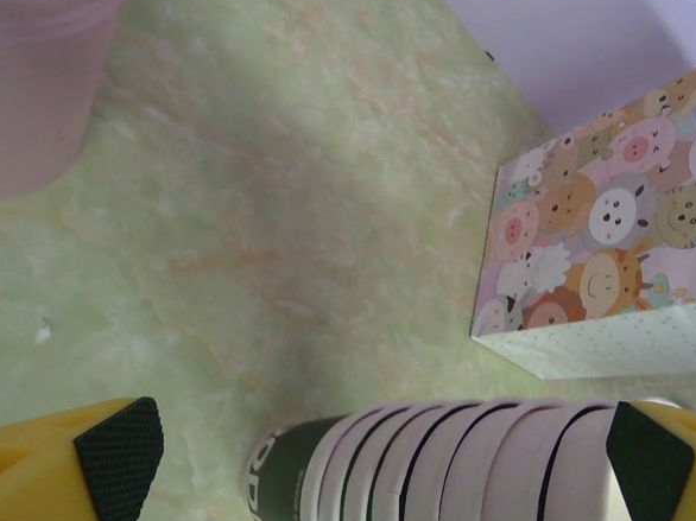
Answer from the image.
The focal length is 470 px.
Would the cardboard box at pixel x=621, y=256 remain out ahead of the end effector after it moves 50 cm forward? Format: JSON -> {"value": false}
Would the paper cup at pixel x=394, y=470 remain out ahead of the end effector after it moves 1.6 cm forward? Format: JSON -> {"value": true}
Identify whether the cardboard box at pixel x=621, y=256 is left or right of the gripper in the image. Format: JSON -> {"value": "right"}
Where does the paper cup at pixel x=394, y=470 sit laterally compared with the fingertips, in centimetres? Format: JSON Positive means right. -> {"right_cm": 0.4}
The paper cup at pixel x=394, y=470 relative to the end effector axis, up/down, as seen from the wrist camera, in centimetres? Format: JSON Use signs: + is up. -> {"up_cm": -7.6}
